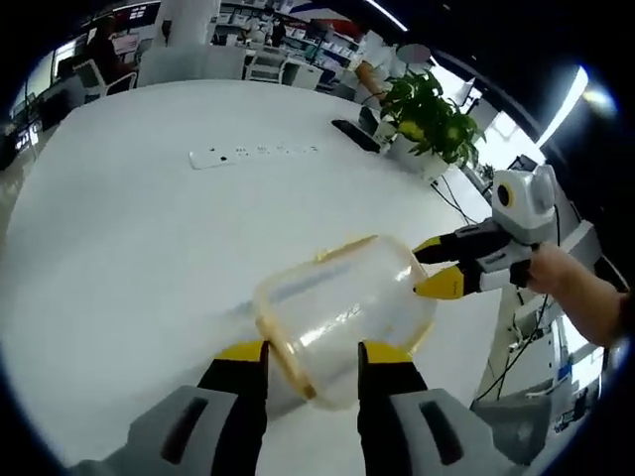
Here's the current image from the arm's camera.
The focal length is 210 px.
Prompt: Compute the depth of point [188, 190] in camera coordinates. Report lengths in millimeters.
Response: 239

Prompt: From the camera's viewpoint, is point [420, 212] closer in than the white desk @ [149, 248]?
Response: nope

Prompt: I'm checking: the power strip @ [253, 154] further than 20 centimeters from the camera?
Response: yep

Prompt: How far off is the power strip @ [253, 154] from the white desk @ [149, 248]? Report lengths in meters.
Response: 0.24

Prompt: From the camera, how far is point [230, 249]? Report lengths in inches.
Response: 9

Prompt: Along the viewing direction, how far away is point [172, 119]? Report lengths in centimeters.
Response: 32

